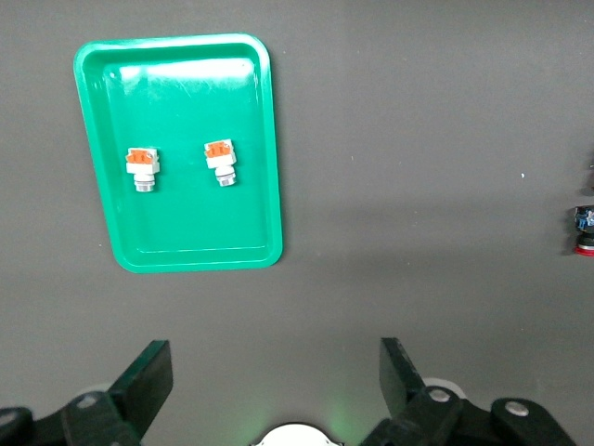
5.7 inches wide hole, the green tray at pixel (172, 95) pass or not no
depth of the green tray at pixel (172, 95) ~51.3 centimeters
